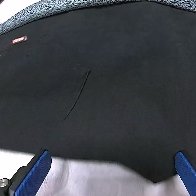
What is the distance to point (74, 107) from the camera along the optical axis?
4.82 inches

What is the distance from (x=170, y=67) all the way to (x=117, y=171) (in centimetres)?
9.6

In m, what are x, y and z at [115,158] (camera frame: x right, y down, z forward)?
(0.013, 0.046, 0.110)

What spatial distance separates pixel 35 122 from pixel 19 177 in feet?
0.192

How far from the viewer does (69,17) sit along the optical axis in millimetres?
139

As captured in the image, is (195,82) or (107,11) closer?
(195,82)

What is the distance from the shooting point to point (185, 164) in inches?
3.22

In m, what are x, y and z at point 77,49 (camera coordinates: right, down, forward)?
(-0.019, -0.043, 0.131)

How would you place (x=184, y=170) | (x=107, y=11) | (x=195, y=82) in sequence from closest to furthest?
1. (x=184, y=170)
2. (x=195, y=82)
3. (x=107, y=11)

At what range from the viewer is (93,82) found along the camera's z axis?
125 millimetres

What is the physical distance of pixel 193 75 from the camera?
0.368ft

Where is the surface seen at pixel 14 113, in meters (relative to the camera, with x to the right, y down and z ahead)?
(-0.080, 0.013, 0.130)

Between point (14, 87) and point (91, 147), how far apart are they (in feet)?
0.304

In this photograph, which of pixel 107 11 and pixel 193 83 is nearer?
pixel 193 83

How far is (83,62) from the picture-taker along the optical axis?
129 mm

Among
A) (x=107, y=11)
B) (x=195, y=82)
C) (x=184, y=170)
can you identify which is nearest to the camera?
(x=184, y=170)

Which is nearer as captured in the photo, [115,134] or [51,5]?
[115,134]

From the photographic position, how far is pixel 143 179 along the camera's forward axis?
4.17 inches

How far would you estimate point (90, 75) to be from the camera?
0.126 metres

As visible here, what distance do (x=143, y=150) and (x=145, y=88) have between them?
0.159ft

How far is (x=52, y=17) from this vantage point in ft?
0.468

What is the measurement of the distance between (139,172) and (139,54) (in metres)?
0.098

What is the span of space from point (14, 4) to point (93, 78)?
7.55 inches
